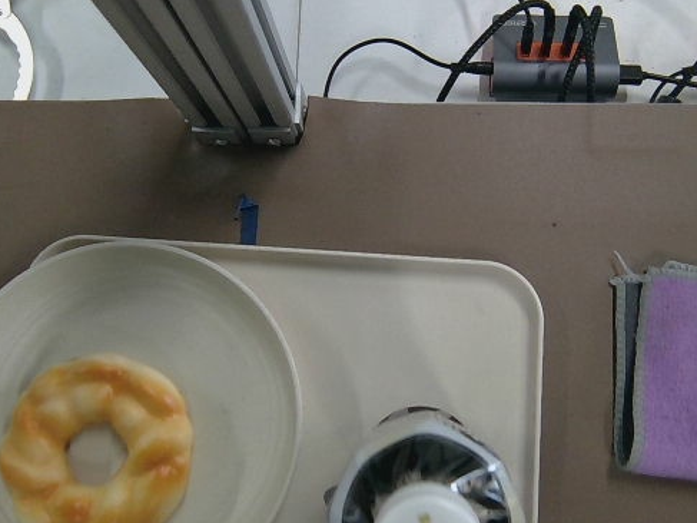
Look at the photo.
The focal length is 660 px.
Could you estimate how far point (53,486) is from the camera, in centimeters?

Somewhere near 35.7 cm.

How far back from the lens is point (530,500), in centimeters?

36.2 cm.

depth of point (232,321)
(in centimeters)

The camera is 38.8 cm from point (232,321).

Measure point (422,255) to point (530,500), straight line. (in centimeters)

That's roughly 15.2 cm.

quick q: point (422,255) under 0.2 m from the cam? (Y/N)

N

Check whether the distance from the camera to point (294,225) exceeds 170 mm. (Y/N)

Y

